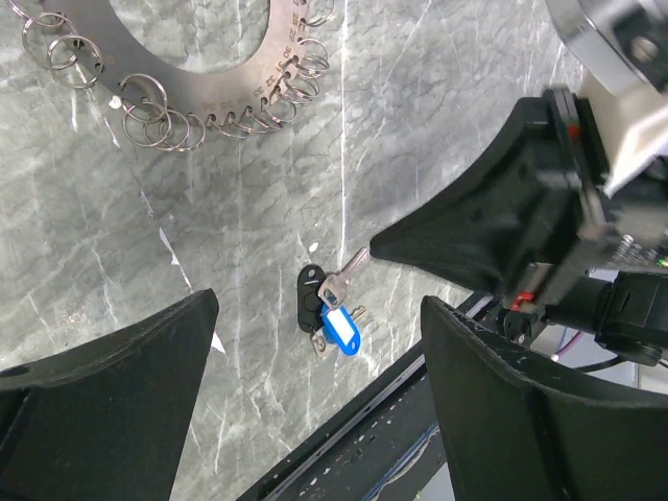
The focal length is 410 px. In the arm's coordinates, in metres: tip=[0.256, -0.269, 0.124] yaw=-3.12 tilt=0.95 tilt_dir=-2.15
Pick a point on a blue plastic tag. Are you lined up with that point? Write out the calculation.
Blue plastic tag: pixel (339, 329)
Spot straight below the gripper: (204, 260)
Offset right in the image ~ 0.096 m
Offset up in the image ~ -0.058 m
Image right, in the arm's axes = (cos(yaw), sin(yaw)) = (cos(-3.12), sin(-3.12)) = (-1.000, -0.022)
Image up, in the arm's axes = (-sin(yaw), cos(yaw)) = (0.022, -1.000)
Move = offset right * image right + offset up * image up = 0.096 * (-1.000, -0.022) + (-0.058) * (0.022, -1.000) = (-0.097, 0.056) m
New position = tip + move = (0.256, -0.269) + (-0.097, 0.056) = (0.159, -0.213) m
Length of the move = sqrt((-0.097)**2 + 0.056**2) = 0.112 m
Lined up (within 0.02 m)? 0.112 >= 0.02, so no
